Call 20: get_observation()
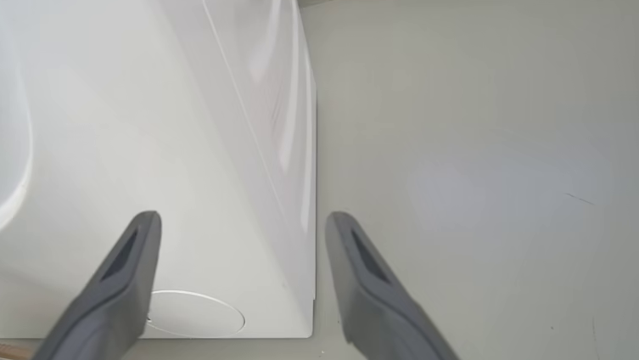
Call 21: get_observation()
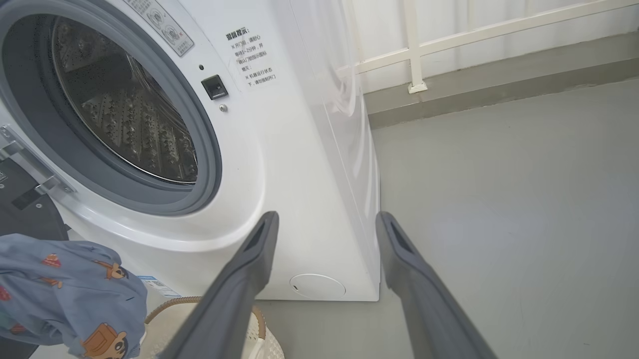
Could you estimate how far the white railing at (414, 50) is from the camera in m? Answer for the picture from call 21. 0.840 m.
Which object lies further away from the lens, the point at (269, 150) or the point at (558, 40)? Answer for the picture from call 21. The point at (558, 40).
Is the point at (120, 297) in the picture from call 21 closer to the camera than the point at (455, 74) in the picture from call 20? Yes.
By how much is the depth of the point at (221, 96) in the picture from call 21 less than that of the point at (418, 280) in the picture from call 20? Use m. 0.186 m.
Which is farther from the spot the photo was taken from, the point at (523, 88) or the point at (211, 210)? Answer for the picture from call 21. The point at (523, 88).
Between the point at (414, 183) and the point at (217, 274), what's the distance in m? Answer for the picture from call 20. 0.287 m.
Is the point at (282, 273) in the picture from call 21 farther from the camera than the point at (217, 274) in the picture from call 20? Yes.
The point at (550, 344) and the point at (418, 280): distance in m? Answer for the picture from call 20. 0.111 m.
